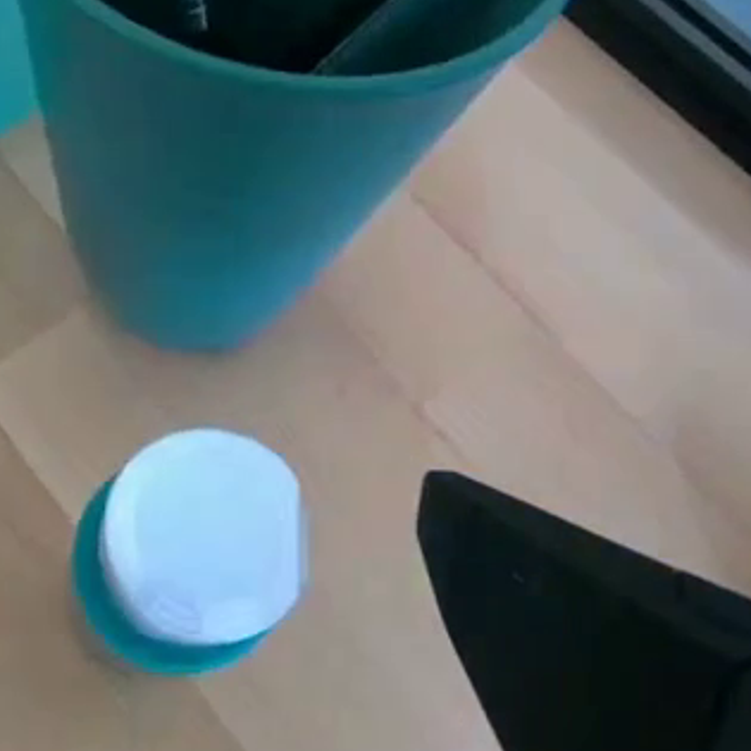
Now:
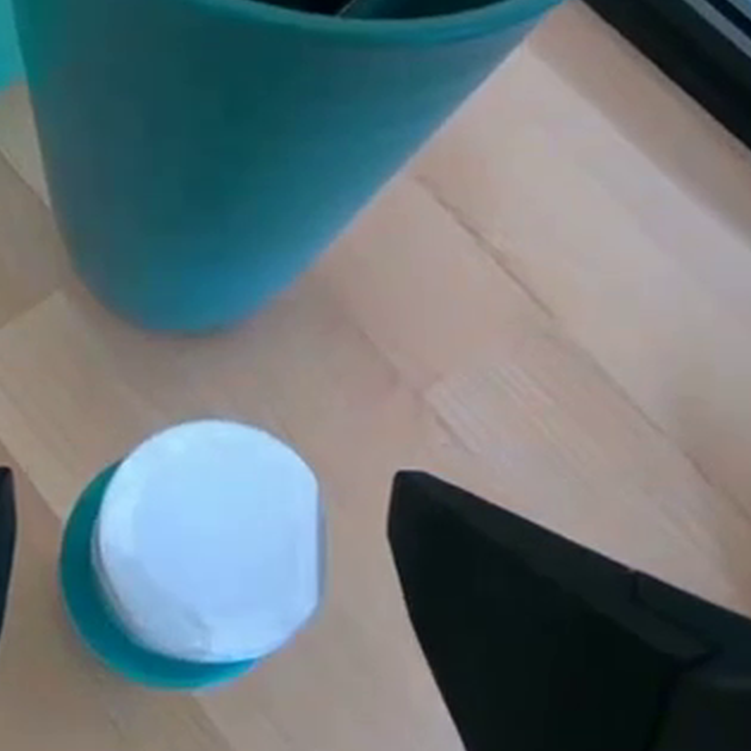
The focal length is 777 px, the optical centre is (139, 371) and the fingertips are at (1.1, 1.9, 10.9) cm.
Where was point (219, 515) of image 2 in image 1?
[211, 510]
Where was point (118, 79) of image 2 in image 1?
[127, 129]
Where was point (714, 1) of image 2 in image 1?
[701, 27]
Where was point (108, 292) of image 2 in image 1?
[123, 312]
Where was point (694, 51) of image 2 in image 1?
[685, 74]
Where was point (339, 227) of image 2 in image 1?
[330, 256]
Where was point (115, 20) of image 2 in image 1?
[124, 80]
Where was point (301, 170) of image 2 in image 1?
[292, 204]
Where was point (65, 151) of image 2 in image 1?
[81, 186]
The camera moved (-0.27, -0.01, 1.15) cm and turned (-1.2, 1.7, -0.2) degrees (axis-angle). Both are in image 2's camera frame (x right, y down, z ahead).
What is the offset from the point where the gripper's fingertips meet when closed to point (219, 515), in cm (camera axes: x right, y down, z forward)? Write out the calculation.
Match in image 1: (211, 510)
Lens distortion: small
Corrected for the turn = (211, 510) rotated by (1.2, -1.7, 0.2) degrees = (187, 493)
Parallax in x = 187 - 219 = -32 px
Pixels from centre = 187 - 139 = 48 px
Depth = (focal length * move right - pixels from centre * move ahead) / parallax = (777 * (-0.27) - 48 * 1.15) / (-32) = (-209.79 - 55.2) / (-32) = -264.99 / (-32) = 8.3 cm
Right of the camera = (x - centre x) * depth / focal length = (219 - 139) * 8.3 / 777 = 0.9 cm
Down from the camera = (y - centre y) * depth / focal length = (515 - 371) * 8.3 / 777 = 1.5 cm
From the fingertips = (right, down, depth) - fingertips = (0.9, 1.5, 8.3) - (1.1, 1.9, 10.9) = (-0.2, -0.4, -2.6) cm
Between the fingers? maybe
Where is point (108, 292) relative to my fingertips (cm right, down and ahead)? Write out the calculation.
Match in image 1: (123, 312)
Lens distortion: small
Corrected for the turn = (123, 312) rotated by (1.2, -1.7, 0.2) degrees = (100, 295)
Parallax in x = 100 - 108 = -8 px, too small to triangulate
Depth by eye ~ 18.8 cm
Right of the camera = (x - centre x) * depth / focal length = (108 - 139) * 18.8 / 777 = -0.8 cm
Down from the camera = (y - centre y) * depth / focal length = (292 - 371) * 18.8 / 777 = -1.9 cm
From the fingertips = (right, down, depth) - fingertips = (-0.8, -1.9, 18.8) - (1.1, 1.9, 10.9) = (-1.9, -3.8, 7.9) cm
Between the fingers? no
